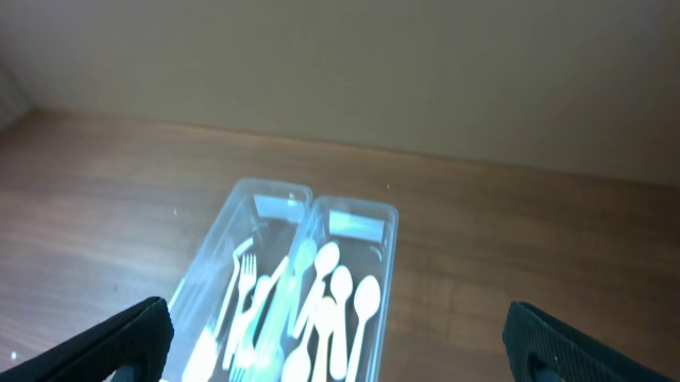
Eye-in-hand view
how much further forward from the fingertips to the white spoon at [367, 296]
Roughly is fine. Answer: 33 centimeters
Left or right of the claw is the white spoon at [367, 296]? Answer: Right
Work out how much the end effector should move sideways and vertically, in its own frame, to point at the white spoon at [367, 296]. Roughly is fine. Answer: Right 4 centimeters, down 29 centimeters
